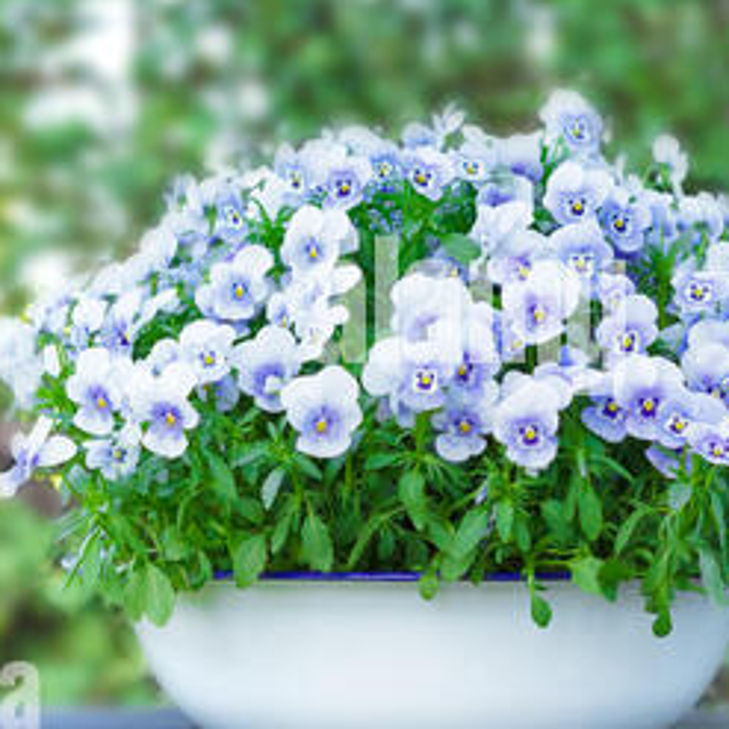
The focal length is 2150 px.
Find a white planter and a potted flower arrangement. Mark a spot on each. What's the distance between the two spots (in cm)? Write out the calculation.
White planter: at (432, 671), depth ≈ 97.4 cm
Potted flower arrangement: at (450, 438), depth ≈ 96.0 cm
Offset across the image ≈ 10.7 cm
Depth offset = 97.4 - 96.0 = 1.4 cm
Total distance = sqrt(offset across the image^2 + depth offset^2) = sqrt(10.7^2 + 1.4^2) = 10.8 cm
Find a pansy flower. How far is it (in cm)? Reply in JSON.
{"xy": [163, 408], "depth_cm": 95.9}
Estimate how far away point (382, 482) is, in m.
0.98
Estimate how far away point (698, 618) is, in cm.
102.1
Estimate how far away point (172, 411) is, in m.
0.96
